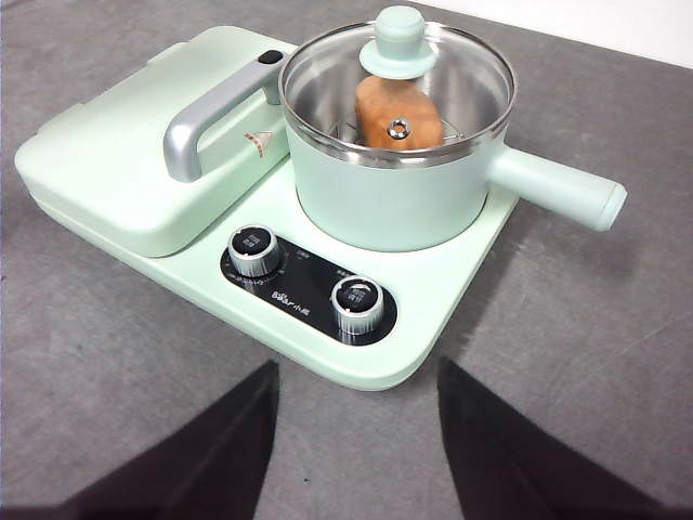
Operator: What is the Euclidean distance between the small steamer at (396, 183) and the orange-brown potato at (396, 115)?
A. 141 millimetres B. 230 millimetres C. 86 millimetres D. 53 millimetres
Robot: D
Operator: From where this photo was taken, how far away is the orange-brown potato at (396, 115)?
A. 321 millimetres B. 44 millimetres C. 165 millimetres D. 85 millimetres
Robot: A
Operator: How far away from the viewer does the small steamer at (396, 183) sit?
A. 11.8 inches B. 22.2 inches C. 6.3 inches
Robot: A
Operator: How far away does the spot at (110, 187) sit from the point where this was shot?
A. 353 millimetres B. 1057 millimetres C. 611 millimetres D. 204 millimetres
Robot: A
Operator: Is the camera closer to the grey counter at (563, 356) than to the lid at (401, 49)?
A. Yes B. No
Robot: B
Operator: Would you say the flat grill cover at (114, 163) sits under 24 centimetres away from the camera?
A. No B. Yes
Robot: A
